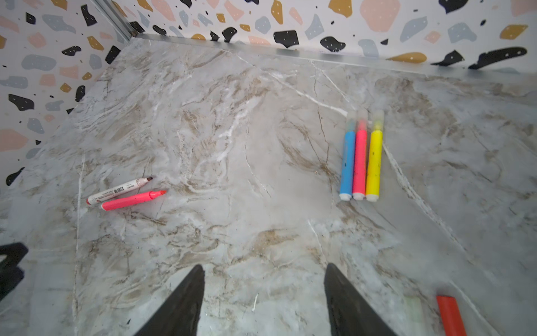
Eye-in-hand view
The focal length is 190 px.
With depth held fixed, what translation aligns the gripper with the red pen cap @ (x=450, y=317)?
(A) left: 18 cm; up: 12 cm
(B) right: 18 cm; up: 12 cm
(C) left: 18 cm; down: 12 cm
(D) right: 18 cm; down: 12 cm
D
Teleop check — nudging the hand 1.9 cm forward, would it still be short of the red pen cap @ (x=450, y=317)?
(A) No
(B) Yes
B
